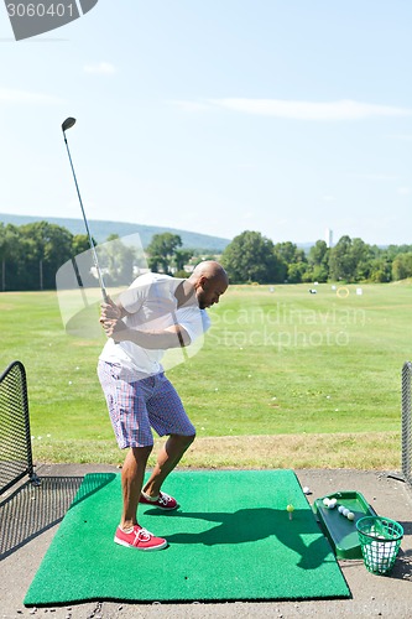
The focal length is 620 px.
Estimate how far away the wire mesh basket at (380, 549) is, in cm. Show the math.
Opposite edges: (378, 515), (378, 575)
Physical size ~ 30.3 cm
Apparent size = 575 - 515 = 60 px
Distance from the camera = focal length * physical size / apparent size = 620 * 30.3 / 60 = 313.1 cm
